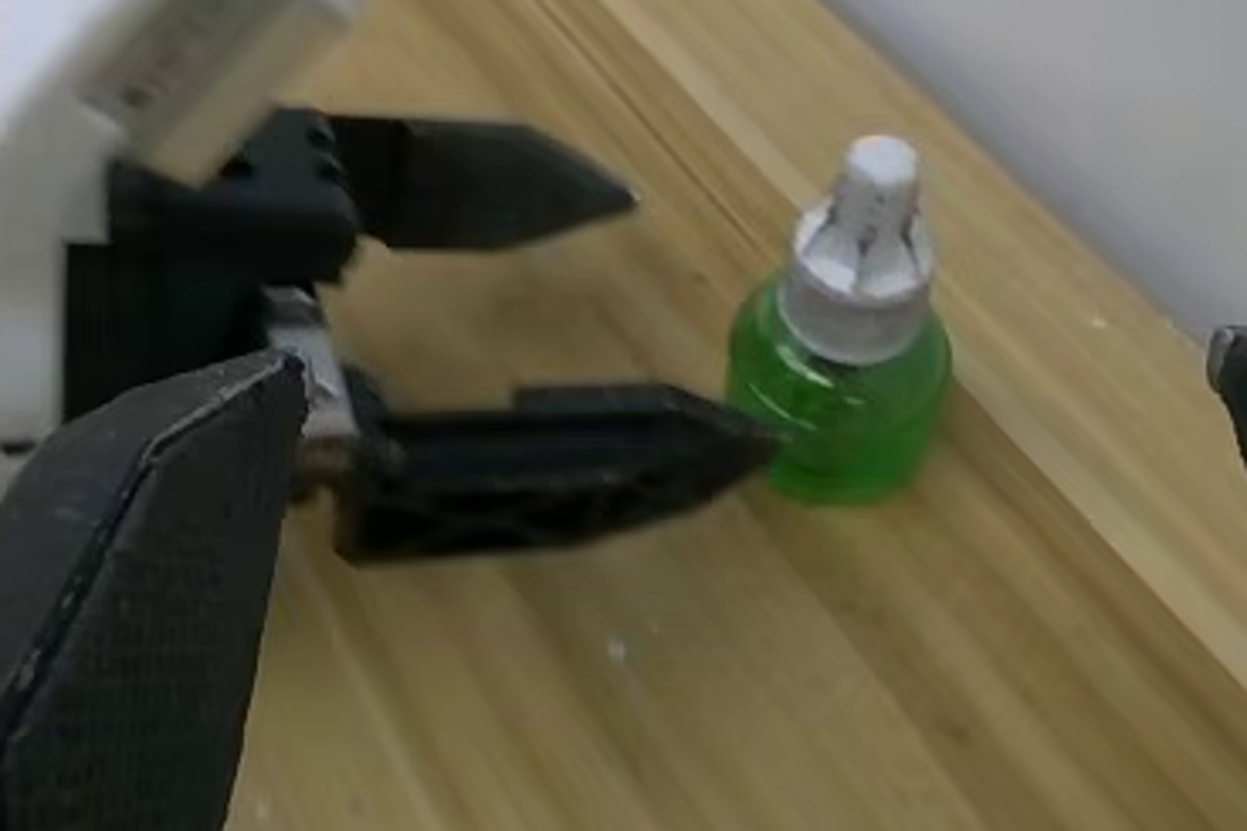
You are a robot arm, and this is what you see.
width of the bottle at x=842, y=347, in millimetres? 40 millimetres
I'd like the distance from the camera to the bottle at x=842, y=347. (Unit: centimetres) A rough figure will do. 24 centimetres
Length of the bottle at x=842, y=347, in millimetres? 57 millimetres
